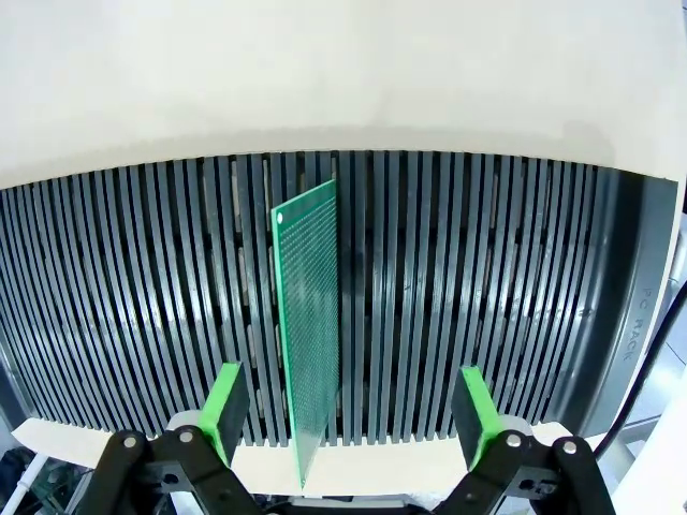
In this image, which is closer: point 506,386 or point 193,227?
point 193,227

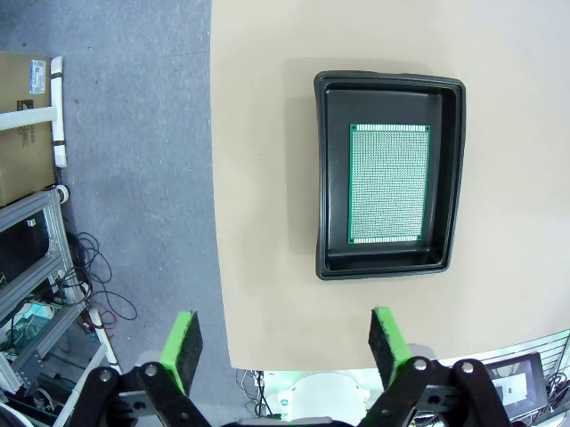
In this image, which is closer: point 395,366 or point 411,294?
point 395,366

